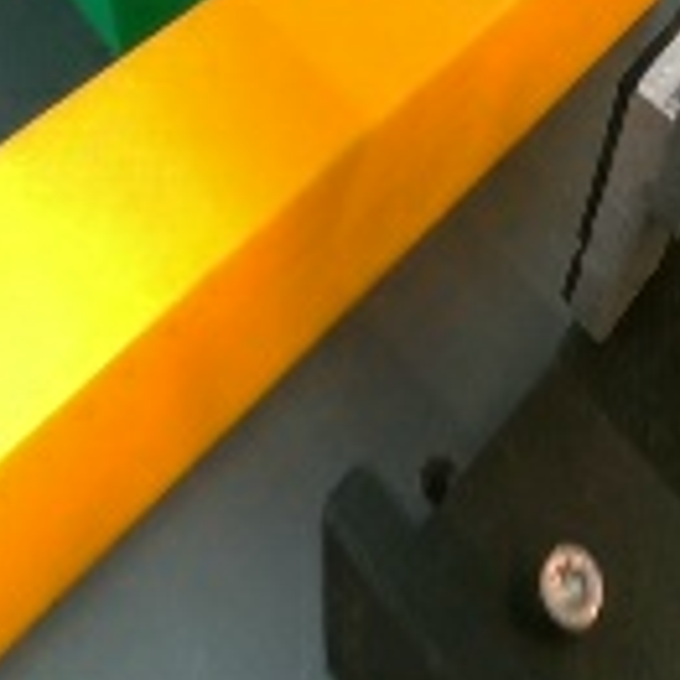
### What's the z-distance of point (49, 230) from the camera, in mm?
122 millimeters.

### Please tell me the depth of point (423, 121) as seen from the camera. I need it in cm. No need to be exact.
14 centimeters.

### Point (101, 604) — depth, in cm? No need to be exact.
14 centimeters.

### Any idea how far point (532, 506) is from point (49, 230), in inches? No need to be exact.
3 inches.

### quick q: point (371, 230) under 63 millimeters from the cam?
No.

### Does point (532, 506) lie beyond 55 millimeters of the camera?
Yes.

